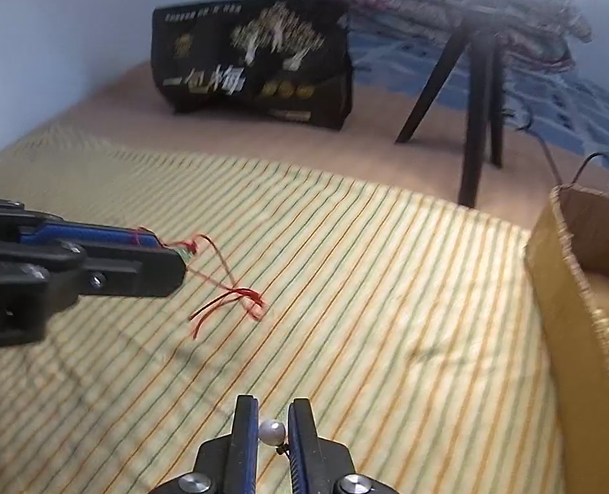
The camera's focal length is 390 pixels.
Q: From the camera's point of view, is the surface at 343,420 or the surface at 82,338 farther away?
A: The surface at 82,338
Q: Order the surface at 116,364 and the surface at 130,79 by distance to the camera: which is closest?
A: The surface at 116,364
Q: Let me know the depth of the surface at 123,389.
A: Approx. 17.9 centimeters
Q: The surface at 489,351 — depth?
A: Approx. 20.3 centimeters
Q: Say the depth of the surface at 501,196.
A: Approx. 34.3 centimeters
